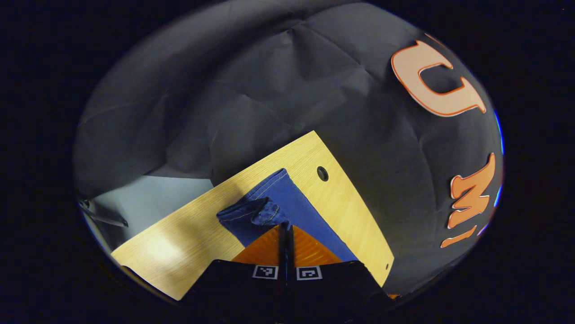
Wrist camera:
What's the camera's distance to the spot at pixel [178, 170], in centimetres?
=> Approximately 71.0 cm.
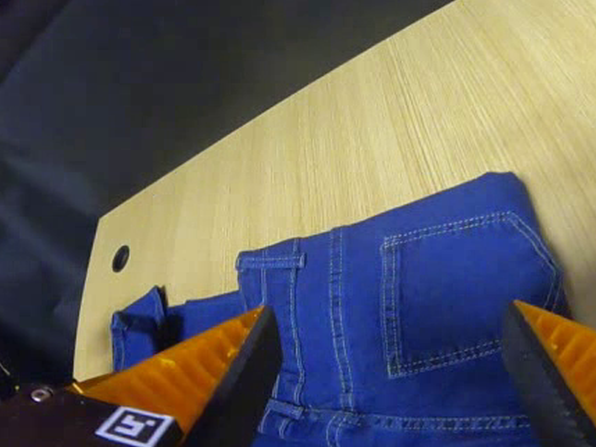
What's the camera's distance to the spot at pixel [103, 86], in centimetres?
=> Approximately 48.9 cm.
